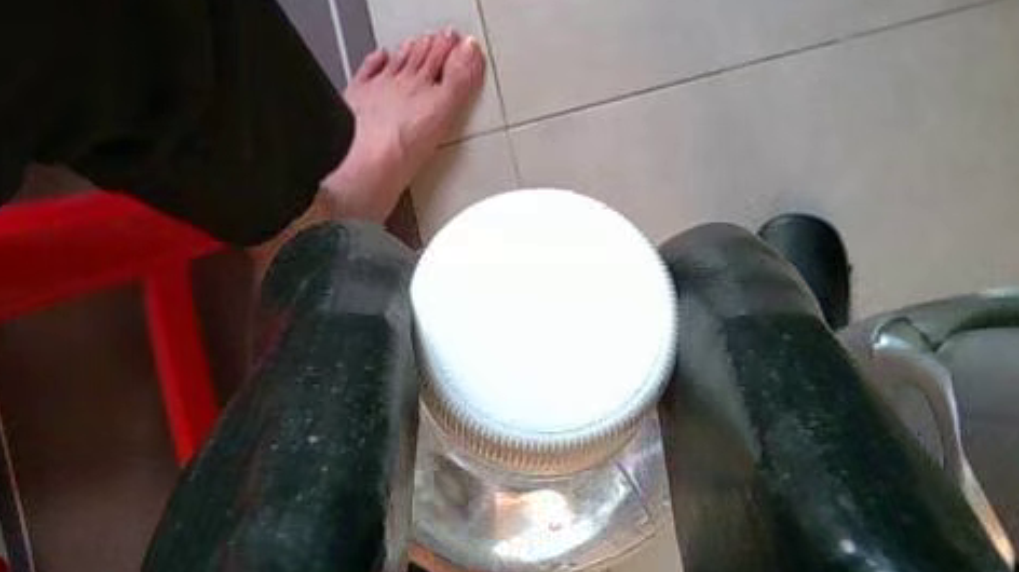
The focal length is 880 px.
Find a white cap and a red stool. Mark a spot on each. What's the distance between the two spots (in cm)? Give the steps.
White cap: at (542, 294), depth ≈ 8.6 cm
Red stool: at (33, 255), depth ≈ 48.7 cm
Offset in the image plane ≈ 25.6 cm
Depth offset = 48.7 - 8.6 = 40.1 cm
Distance = √(offset in the image plane² + depth offset²) = √(25.6² + 40.1²) = 47.6 cm
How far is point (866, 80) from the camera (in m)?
0.626
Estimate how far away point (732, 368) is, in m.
0.070
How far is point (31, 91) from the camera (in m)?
0.272
